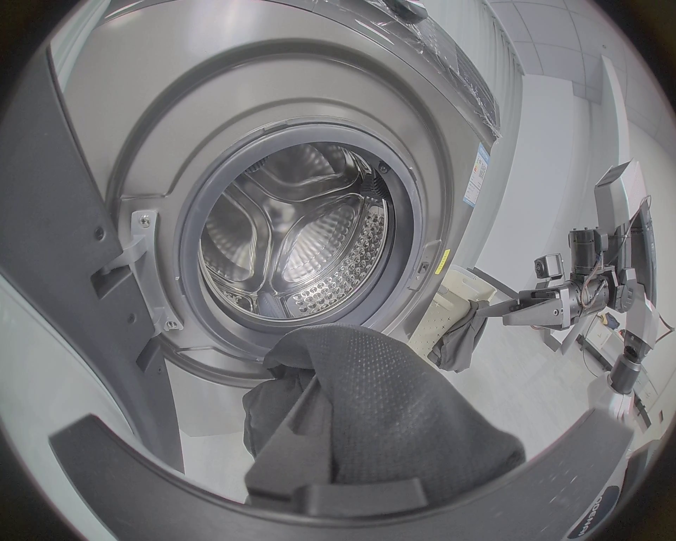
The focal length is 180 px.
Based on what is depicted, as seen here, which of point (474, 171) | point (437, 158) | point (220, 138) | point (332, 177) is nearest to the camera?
point (220, 138)

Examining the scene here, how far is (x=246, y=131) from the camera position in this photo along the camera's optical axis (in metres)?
0.113

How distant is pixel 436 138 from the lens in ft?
0.623

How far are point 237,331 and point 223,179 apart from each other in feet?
0.620

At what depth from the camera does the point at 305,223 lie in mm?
476

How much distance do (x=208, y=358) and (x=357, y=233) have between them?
502 millimetres

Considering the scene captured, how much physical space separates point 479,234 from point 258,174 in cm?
213.8

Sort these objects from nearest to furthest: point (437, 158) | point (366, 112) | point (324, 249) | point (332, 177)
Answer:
point (366, 112)
point (437, 158)
point (332, 177)
point (324, 249)

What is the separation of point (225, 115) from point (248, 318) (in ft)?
0.876

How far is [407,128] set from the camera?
0.171 metres

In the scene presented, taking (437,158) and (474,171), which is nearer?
(437,158)

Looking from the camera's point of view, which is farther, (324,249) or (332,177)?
(324,249)

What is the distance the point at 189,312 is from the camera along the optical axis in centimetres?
15.6

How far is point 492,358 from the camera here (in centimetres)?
75.5

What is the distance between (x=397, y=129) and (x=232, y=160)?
0.175 metres

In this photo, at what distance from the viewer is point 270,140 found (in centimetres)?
12.2

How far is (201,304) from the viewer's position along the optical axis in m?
0.161

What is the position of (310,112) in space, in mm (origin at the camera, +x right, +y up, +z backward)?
(-24, 136, -127)

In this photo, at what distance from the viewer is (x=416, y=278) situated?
1.071ft

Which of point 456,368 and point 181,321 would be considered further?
point 456,368

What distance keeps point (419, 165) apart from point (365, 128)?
9.8 cm

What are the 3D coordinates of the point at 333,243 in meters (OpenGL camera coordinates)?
(-0.014, 0.083, -0.579)

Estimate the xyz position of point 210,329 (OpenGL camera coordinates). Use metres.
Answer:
(-0.146, -0.068, -0.177)
